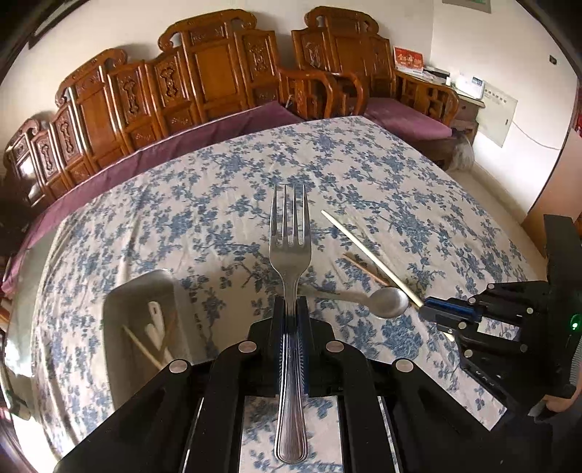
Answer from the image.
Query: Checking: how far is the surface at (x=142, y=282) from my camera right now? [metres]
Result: Approximately 0.238 metres.
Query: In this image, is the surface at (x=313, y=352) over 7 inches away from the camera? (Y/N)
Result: N.
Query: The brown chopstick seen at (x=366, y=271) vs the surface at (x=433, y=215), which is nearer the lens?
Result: The brown chopstick seen at (x=366, y=271).
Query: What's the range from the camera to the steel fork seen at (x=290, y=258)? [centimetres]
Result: Approximately 14.5 centimetres.
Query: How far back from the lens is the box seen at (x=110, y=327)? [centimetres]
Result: Approximately 20.2 centimetres.
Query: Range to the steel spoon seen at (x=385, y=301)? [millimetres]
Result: Approximately 249 millimetres.
